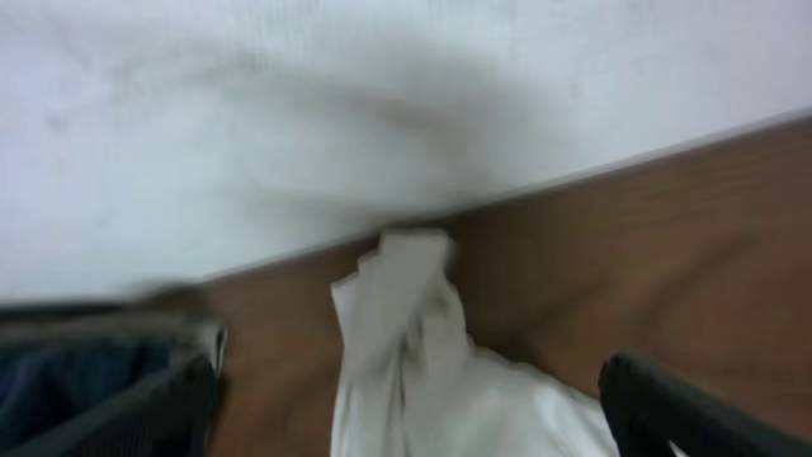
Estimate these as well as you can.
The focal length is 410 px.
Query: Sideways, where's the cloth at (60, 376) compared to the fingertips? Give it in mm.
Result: Left by 154 millimetres.
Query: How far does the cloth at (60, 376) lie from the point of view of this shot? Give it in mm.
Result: 181 millimetres.
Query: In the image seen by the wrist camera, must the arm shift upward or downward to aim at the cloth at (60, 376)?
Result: Down.
